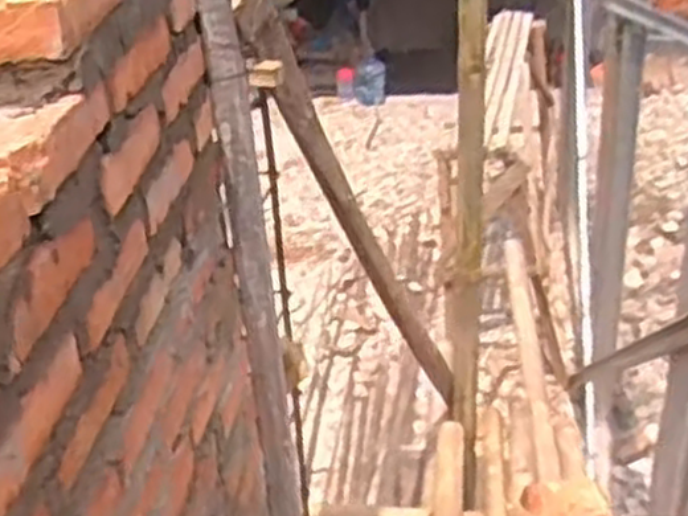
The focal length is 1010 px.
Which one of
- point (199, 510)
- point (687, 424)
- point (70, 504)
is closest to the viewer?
point (70, 504)

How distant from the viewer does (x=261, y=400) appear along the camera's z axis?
3.947ft

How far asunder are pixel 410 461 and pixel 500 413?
0.866 feet

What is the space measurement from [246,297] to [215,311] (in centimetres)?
9.8

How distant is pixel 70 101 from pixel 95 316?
0.15m

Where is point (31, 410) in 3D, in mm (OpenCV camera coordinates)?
(-189, 92, 604)

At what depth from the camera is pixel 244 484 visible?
3.742 ft

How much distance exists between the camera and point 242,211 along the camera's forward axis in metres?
1.08

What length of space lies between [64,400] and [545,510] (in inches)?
54.11

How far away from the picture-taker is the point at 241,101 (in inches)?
40.06

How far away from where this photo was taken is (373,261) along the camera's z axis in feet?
4.75

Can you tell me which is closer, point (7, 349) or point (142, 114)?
point (7, 349)

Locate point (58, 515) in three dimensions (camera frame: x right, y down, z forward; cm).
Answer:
(-18.3, 16.5, 64.0)

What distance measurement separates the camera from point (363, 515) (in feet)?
6.53

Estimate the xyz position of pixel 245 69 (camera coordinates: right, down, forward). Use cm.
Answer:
(-9.8, -18.7, 100.8)

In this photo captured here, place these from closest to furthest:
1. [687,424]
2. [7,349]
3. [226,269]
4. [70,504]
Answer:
[7,349] → [70,504] → [226,269] → [687,424]

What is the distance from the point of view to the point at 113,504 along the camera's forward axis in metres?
0.74

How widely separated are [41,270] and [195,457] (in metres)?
0.39

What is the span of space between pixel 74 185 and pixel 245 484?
22.63 inches

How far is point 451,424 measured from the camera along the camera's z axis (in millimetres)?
2111

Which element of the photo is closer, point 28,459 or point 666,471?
point 28,459

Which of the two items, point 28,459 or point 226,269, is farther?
point 226,269

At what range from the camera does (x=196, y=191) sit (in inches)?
38.14
